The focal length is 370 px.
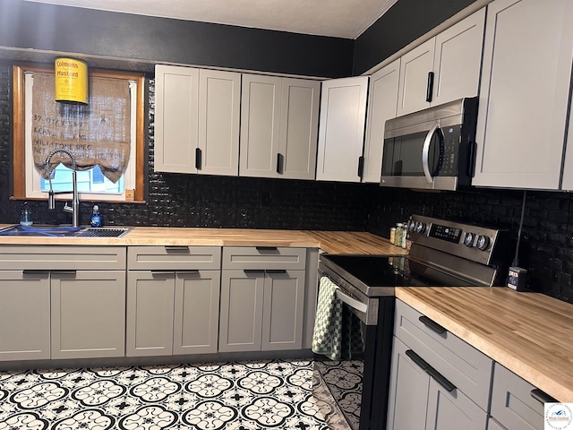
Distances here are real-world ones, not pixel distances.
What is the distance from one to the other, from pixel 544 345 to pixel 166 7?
275 cm

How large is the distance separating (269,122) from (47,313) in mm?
1997

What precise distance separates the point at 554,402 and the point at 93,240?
2421 mm

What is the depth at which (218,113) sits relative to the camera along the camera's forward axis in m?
2.78

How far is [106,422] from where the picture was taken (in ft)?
6.52

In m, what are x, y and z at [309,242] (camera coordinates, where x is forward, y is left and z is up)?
(2.69, -0.16, -0.20)

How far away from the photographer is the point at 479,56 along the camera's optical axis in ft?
5.22

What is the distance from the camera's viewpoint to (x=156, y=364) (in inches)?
103

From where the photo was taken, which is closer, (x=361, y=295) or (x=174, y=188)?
(x=361, y=295)

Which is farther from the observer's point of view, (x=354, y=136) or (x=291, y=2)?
(x=354, y=136)

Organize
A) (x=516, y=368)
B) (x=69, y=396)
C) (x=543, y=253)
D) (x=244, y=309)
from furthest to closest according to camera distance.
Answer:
(x=244, y=309)
(x=69, y=396)
(x=543, y=253)
(x=516, y=368)

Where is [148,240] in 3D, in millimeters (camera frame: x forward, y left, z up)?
(2467, 910, -168)

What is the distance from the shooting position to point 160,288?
99.8 inches

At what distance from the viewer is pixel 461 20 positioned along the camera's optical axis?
5.70 feet

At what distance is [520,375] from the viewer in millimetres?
970

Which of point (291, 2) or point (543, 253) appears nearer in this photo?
point (543, 253)

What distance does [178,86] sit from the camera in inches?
106

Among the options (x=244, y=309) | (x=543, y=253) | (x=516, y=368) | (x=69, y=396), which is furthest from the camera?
(x=244, y=309)

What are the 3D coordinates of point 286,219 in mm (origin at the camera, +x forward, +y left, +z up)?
(3256, -4, -43)

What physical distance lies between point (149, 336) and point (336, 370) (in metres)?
1.36

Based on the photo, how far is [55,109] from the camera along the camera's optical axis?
2.86 m

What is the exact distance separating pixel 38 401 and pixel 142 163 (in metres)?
1.74

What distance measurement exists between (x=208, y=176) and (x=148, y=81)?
2.85 ft
